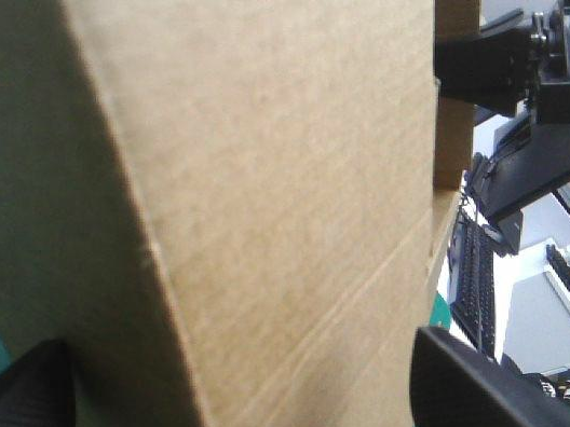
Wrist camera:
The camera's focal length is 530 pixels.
Fingertips: closer than 70mm to the brown box located at (180, 188)?
1) No
2) Yes
2)
